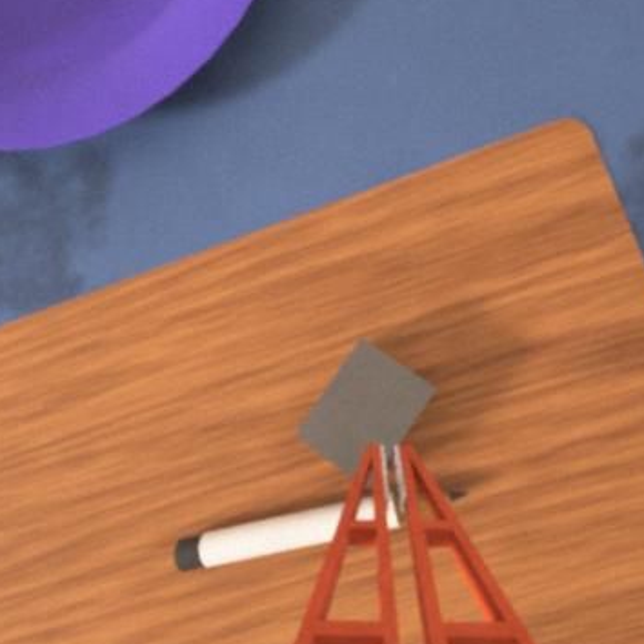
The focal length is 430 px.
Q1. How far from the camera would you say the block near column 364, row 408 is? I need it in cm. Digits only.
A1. 13

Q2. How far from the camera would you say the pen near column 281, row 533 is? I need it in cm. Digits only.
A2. 13

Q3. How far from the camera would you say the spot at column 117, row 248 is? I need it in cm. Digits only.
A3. 17

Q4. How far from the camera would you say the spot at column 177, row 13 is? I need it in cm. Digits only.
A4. 17

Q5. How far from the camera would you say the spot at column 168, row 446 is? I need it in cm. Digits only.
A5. 15

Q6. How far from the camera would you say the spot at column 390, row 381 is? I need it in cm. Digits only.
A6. 13

